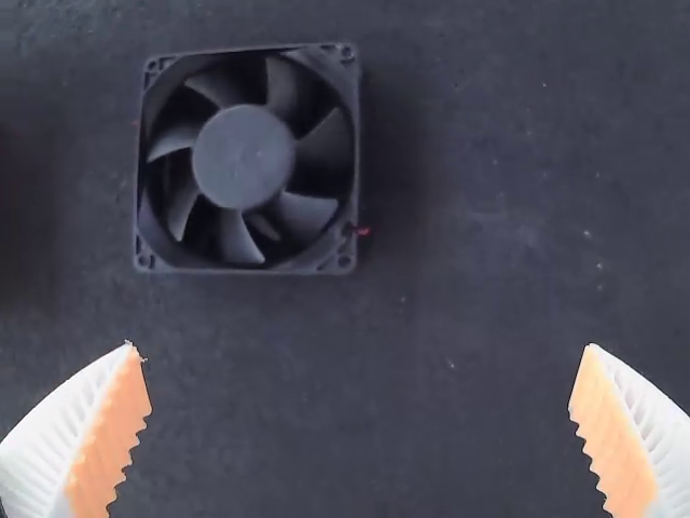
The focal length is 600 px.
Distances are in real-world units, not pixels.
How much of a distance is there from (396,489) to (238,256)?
0.434ft

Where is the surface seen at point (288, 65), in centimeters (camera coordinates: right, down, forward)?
(-2.6, -8.4, 22.7)

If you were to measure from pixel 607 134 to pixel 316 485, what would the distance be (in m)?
0.217

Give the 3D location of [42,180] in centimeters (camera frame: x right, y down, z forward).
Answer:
(-16.3, -4.8, 26.8)

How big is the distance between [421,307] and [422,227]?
1.37 inches

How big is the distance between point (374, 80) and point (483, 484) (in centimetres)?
19.5

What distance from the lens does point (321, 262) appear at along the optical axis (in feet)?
0.747

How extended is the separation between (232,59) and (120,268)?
4.48 inches

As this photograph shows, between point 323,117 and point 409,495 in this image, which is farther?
point 409,495

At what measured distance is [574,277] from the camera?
10.04 inches

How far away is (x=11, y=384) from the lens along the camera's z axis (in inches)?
10.92

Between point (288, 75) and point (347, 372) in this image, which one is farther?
point (347, 372)

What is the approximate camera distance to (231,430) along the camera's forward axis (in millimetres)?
270

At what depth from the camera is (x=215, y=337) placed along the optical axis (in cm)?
26.7

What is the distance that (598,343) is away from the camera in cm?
25.6

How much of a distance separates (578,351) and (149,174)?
0.207m

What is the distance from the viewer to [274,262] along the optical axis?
0.232 metres

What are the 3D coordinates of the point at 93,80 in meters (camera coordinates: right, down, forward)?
(-0.133, -0.098, 0.263)

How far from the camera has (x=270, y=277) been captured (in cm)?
26.4

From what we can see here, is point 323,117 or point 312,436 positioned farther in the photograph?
point 312,436

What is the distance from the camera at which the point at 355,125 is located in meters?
0.227
